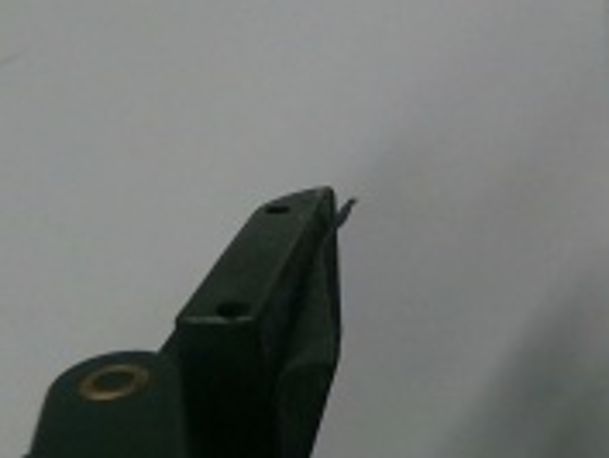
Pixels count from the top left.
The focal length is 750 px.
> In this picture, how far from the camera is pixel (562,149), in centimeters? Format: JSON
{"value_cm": 14.6}
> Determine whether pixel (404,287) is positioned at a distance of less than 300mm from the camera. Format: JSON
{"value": true}
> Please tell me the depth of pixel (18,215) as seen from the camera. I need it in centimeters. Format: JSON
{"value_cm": 18.7}
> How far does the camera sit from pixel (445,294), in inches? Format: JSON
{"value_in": 5.8}
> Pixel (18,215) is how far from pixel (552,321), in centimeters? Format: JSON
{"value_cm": 12.4}
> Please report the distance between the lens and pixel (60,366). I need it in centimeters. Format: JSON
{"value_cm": 17.2}
